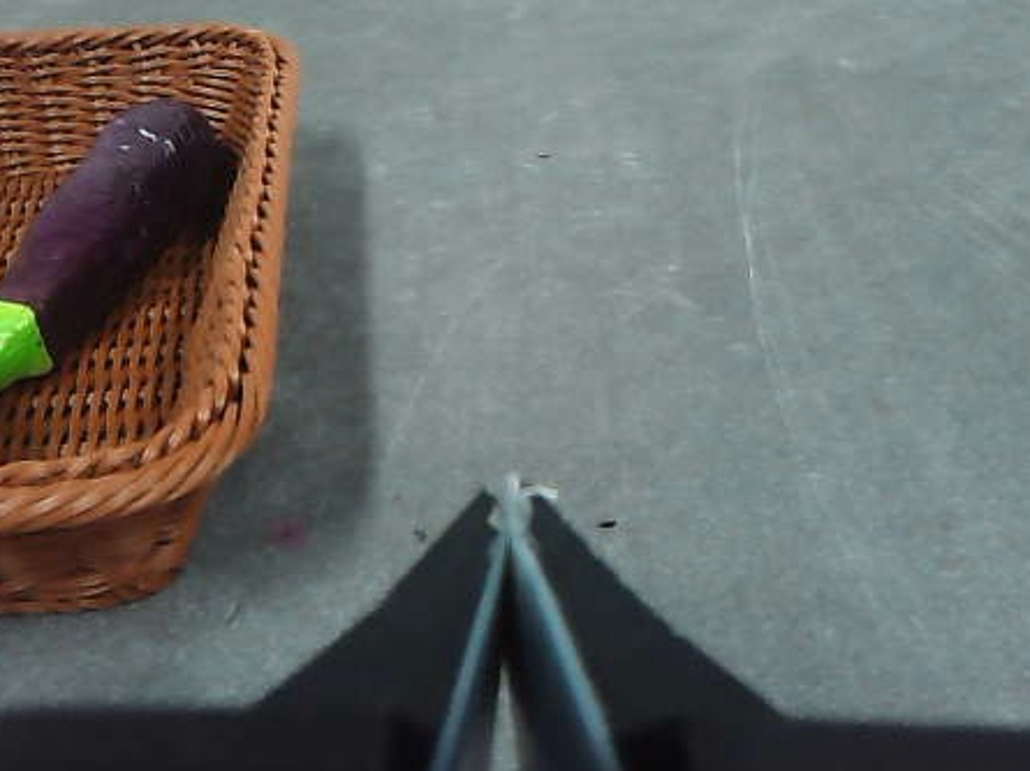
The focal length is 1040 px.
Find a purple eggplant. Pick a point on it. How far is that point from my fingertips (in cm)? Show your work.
Where the fingertips would meet: at (519, 513), depth ≈ 13.4 cm
Purple eggplant: at (156, 177), depth ≈ 37.4 cm
Forward = object depth − fingertip depth = 37.4 − 13.4 = 24.0 cm
Right of the fingertips ≈ -13.0 cm
Down from the fingertips ≈ -7.4 cm
Distance = √(forward² + right² + down²) = √(24.0² + (-13.0)² + (-7.4)²) = 28.3 cm
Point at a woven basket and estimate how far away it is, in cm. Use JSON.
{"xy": [68, 501], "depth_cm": 21.7}
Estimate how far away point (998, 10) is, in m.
0.692
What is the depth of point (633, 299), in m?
0.380
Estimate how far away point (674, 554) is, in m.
0.278
